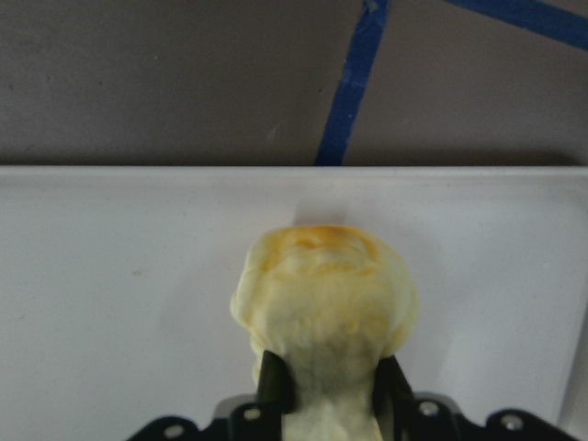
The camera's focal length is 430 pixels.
From this vantage point, how far off is the point at (134,191) (centimetres)? Number only.
16.1

For this image, determine the depth of the point at (92,257). (Unit: centimetres) Number only.
16.8

does the point at (62,122) exceed 30 centimeters in distance from the camera
no

I want to know how far the point at (168,192) is from the point at (239,108). (Unit: centimetres) Number only.
4.1

How far off is the point at (214,134) from the point at (92,257) (centimetres)? Number only.
6.9

camera to the point at (168,192) distance pls
(Unit: centimetres) Number only.
16.2

